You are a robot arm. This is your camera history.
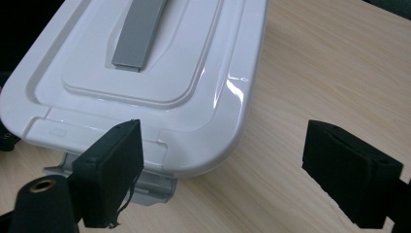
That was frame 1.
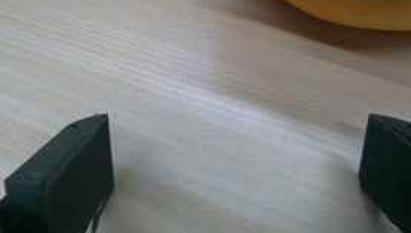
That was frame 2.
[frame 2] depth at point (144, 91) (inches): 5
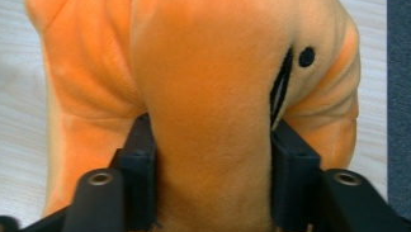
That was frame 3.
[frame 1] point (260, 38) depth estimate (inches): 6
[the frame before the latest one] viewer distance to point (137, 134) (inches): 5
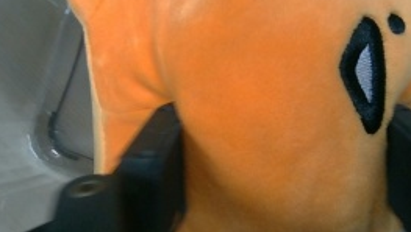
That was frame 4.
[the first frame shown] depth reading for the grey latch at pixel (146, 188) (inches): 5
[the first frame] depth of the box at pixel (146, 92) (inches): 6
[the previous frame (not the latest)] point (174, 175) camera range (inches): 3
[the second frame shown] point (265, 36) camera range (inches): 5
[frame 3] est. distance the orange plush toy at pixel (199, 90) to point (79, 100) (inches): 2
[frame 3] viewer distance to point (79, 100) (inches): 4
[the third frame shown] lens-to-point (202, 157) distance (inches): 3
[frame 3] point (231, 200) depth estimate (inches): 3
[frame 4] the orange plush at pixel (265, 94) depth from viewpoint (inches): 3
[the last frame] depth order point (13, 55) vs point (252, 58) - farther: point (13, 55)
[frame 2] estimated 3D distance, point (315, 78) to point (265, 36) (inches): 1
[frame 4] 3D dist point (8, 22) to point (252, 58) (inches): 8
